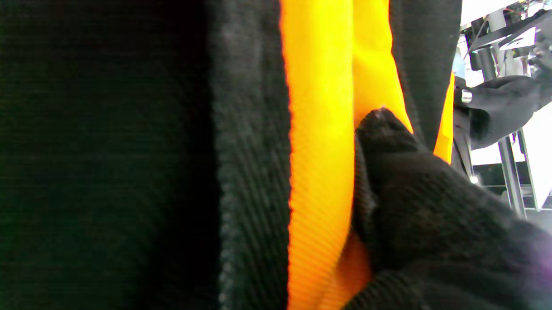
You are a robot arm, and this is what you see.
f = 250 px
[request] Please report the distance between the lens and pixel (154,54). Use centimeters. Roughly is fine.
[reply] 7 centimeters
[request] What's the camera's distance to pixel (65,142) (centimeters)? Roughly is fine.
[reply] 6 centimeters
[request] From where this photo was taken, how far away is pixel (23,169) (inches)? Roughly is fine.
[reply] 2 inches
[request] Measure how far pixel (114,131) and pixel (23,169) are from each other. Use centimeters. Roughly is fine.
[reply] 2 centimeters
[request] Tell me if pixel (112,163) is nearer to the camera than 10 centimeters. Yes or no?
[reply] Yes
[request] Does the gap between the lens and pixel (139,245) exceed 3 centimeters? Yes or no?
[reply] Yes
